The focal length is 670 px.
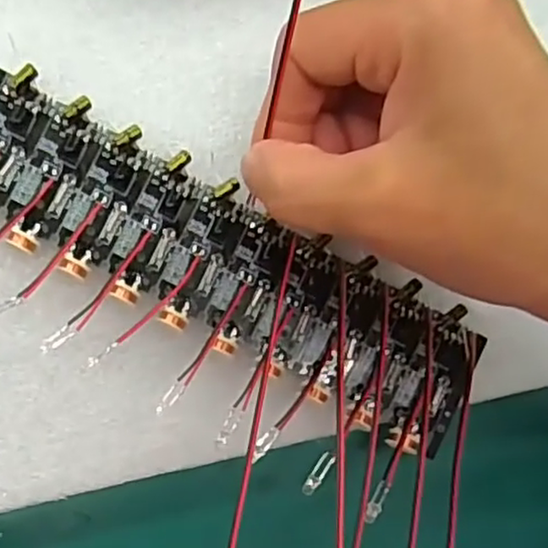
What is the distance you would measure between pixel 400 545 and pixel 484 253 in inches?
4.48

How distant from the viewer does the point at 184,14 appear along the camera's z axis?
0.694 feet

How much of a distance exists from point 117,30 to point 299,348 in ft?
0.349

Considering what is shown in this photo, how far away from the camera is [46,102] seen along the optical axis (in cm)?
19.2

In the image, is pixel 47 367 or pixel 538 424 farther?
pixel 538 424

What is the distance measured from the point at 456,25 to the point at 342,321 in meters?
0.083

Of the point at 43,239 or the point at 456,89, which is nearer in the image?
the point at 456,89

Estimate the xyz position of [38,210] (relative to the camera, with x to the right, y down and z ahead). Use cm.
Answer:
(-6.6, -1.7, 18.4)

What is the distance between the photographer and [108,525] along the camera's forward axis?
0.191m

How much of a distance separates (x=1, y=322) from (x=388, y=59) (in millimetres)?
118

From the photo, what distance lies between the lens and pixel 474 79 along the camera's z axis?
0.153 meters

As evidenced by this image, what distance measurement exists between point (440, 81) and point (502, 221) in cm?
3.2

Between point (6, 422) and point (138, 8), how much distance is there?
12.6 centimetres

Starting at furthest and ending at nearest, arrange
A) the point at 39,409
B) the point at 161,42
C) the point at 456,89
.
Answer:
the point at 161,42, the point at 39,409, the point at 456,89

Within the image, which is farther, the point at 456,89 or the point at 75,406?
the point at 75,406

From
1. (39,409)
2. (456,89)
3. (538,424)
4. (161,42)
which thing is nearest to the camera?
(456,89)

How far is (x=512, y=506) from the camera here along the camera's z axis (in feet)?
0.760

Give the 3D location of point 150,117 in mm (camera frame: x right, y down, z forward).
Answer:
(-37, -44, 202)

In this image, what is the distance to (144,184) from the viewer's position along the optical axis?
0.642 ft

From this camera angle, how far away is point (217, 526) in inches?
7.90

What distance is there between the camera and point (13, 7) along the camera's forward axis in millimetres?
197

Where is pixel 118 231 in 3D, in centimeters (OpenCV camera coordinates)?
(-4.5, -1.1, 19.1)

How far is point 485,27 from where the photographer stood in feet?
0.502
